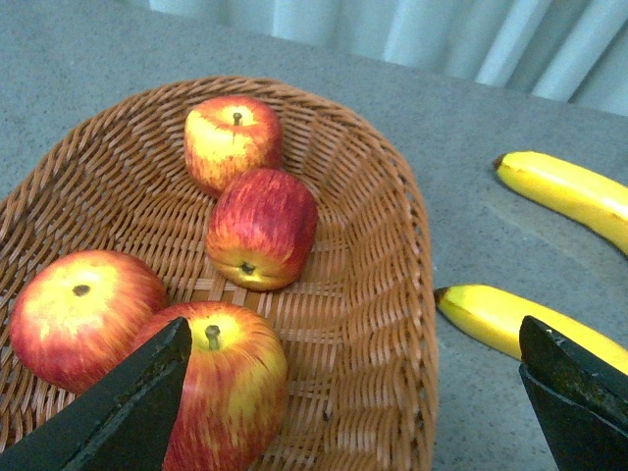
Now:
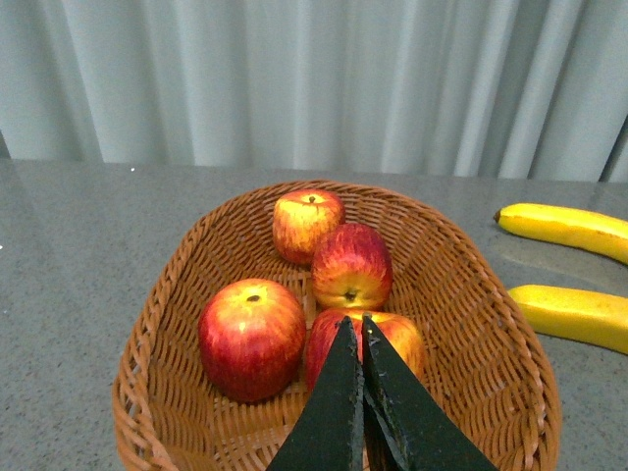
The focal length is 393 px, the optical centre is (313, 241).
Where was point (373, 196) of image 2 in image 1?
[331, 119]
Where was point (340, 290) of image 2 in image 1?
[233, 262]
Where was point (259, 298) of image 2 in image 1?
[88, 292]
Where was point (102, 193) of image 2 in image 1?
[17, 35]
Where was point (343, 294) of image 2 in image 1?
[239, 266]
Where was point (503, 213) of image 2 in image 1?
[506, 161]
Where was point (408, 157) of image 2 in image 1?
[422, 46]
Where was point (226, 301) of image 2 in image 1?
[42, 287]
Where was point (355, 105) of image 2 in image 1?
out of view
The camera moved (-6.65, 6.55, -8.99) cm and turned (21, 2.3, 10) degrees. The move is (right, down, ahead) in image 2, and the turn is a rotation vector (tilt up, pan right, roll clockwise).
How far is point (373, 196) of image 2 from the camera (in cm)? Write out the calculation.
Match in image 1: (331, 119)
Lens distortion: small
Corrected for the turn = (331, 119) rotated by (-21, -2.3, -10) degrees = (306, 266)
Parallax in y = 266 - 196 = 70 px
Pixels from centre = 266 - 241 = 25 px
Depth = (focal length * move down - pixels from centre * move ahead) / parallax = (393 * 6.55 - 25 * (-8.99)) / 70 = (2574.15 - (-224.75)) / 70 = 2798.9 / 70 = 40.0 cm
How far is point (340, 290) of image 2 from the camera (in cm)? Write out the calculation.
Match in image 1: (233, 262)
Lens distortion: small
Corrected for the turn = (233, 262) rotated by (-21, -2.3, -10) degrees = (226, 434)
Parallax in y = 434 - 290 = 144 px
Pixels from centre = 434 - 241 = 193 px
Depth = (focal length * move down - pixels from centre * move ahead) / parallax = (393 * 6.55 - 193 * (-8.99)) / 144 = (2574.15 - (-1735.07)) / 144 = 4309.22 / 144 = 29.9 cm
